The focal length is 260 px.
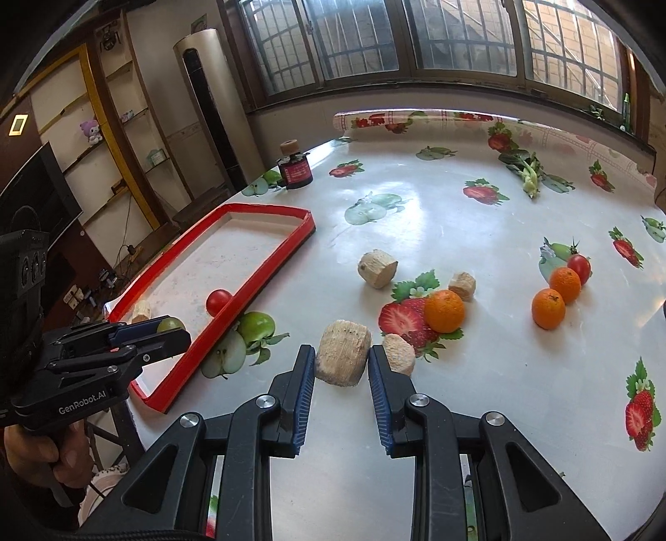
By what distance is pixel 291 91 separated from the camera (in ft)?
5.020

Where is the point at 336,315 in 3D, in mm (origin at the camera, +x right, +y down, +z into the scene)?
(-3, 27, 238)

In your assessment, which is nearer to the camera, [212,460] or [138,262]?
[212,460]

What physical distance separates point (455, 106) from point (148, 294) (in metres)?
1.427

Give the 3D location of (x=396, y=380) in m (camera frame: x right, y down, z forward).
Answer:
(0.022, 0.037, 0.095)

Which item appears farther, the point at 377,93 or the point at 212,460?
the point at 377,93

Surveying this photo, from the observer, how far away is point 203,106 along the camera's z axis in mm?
1351

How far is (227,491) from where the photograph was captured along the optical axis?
43 mm

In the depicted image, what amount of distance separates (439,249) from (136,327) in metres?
0.301

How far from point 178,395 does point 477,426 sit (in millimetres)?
258

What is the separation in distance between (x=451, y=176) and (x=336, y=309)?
0.321m

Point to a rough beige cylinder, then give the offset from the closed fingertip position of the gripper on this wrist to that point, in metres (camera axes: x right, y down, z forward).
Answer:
(341, 358), offset (0.000, -0.004, -0.016)

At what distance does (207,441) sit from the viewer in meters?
0.062

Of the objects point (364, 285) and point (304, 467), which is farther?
point (364, 285)

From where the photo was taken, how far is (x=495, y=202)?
308mm

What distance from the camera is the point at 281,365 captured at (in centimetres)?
21.3

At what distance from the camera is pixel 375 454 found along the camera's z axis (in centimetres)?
14.7

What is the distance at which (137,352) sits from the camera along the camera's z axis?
0.407 feet
